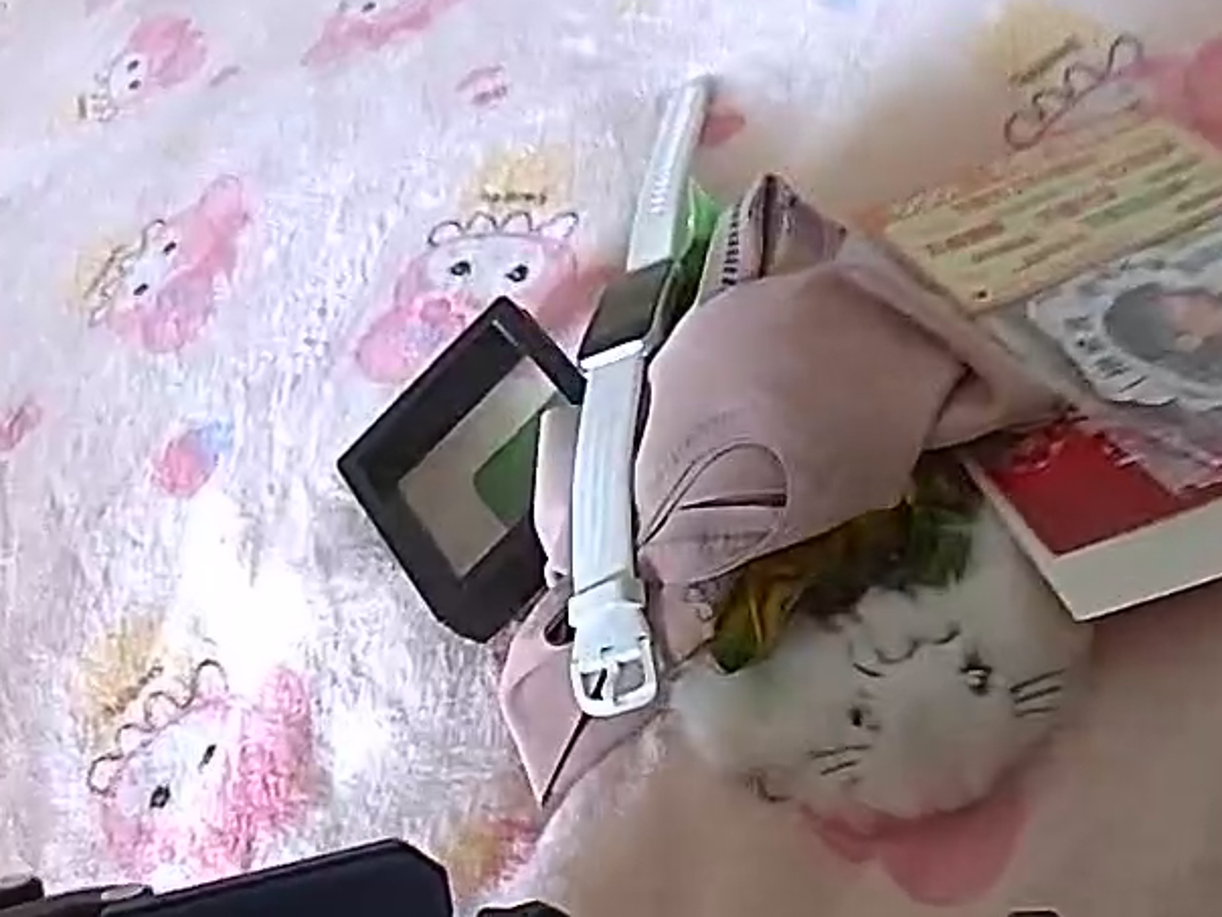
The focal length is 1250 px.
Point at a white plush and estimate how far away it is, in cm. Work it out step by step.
Pixel: (899, 707)
Edge pixels: (747, 780), (1064, 612)
Apparent size = √((1064 - 747)² + (780 - 612)²) = 359 px
True size ≈ 7.5 cm
Depth = focal length · true size / apparent size = 1250 · 7.5 / 359 = 26.1 cm
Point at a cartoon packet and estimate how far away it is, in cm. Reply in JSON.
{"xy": [1136, 260], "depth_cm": 30.1}
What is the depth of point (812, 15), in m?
0.396
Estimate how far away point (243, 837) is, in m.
0.306
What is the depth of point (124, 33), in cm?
56.6
